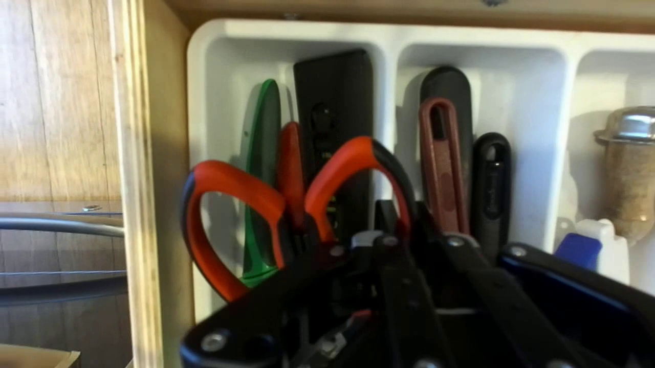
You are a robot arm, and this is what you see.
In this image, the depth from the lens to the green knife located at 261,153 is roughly 8.6in.
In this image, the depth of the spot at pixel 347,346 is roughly 3.4in.
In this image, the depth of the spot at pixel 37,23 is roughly 36.2in.
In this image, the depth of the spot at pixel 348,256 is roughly 4.7in.
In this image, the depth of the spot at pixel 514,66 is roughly 8.4in.
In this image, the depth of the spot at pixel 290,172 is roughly 8.3in.
